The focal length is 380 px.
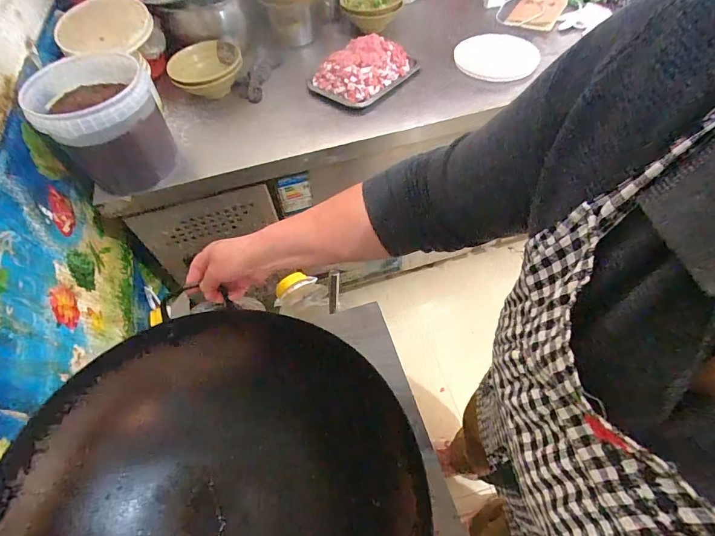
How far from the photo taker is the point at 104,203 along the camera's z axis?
0.786 meters

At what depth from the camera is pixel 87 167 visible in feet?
2.482

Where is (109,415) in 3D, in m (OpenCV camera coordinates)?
(-0.331, 0.197, 0.511)

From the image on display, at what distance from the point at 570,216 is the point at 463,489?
1.200 m

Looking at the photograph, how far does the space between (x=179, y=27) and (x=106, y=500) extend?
107.3 cm

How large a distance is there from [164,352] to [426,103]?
31.21 inches

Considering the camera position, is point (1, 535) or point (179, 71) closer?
point (1, 535)

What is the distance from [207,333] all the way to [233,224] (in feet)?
1.636

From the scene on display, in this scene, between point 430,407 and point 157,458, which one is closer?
point 157,458

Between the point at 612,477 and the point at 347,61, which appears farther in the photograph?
the point at 347,61

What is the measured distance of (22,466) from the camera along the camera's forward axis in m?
0.453

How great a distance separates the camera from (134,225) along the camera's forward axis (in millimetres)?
869

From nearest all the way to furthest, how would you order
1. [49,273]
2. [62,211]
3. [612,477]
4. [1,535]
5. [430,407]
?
[612,477], [1,535], [49,273], [62,211], [430,407]

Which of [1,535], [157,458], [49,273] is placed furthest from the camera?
[49,273]

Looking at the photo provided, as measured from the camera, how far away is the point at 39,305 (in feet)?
2.088

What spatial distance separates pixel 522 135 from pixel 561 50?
0.938 metres

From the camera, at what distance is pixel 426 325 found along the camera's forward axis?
135.7 cm

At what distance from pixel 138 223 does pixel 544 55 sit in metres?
1.097

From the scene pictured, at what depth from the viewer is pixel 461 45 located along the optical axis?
3.305ft

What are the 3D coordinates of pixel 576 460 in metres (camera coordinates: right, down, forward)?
(0.128, 0.112, 0.224)

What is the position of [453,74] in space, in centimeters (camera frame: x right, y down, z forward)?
(26.7, -53.6, 106.4)

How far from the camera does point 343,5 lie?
1072 mm

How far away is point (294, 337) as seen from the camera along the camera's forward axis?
0.534 meters
